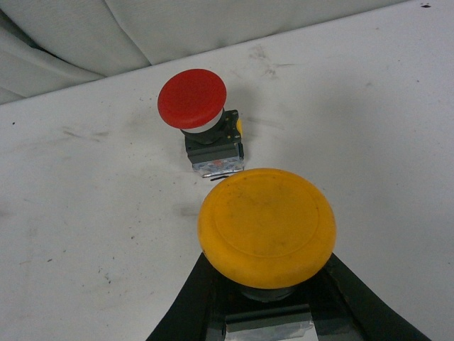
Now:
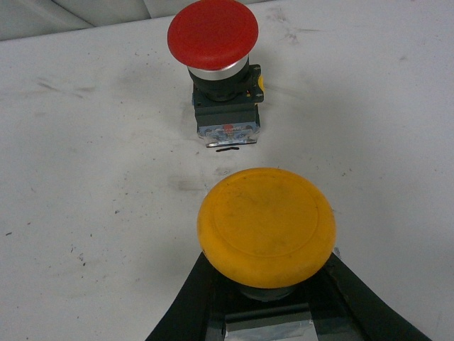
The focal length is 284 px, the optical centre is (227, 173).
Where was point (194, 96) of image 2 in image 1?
[186, 141]
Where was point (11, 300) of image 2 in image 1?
[56, 314]
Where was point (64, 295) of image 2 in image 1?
[95, 308]
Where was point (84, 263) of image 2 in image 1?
[109, 281]
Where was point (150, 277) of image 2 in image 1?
[162, 290]
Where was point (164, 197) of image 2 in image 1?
[170, 223]
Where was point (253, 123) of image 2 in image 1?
[237, 157]
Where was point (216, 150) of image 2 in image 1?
[210, 180]
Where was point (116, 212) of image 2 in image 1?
[132, 237]
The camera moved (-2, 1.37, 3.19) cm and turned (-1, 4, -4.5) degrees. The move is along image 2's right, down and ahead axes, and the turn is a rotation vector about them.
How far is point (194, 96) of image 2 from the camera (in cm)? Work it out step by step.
In image 1: (186, 141)
Lens distortion: small
With the camera's turn undone = (186, 141) rotated by (1, -4, 4.5) degrees = (168, 132)
Shift in y = 132 - 96 = 36 px
Pixels from centre = 132 - 173 = -41 px
Depth = (focal length · move down - pixels from centre · move ahead) / shift = (284 · 1.37 - (-41) · 3.19) / 36 = (389.08 - (-130.79)) / 36 = 519.87 / 36 = 14.4 cm
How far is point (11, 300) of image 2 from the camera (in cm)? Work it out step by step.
In image 1: (56, 314)
Lens distortion: small
With the camera's turn undone = (56, 314) rotated by (1, -4, 4.5) degrees = (18, 299)
Shift in x = 18 - 11 = 7 px, too small to triangulate
Depth by eye ≈ 15.4 cm
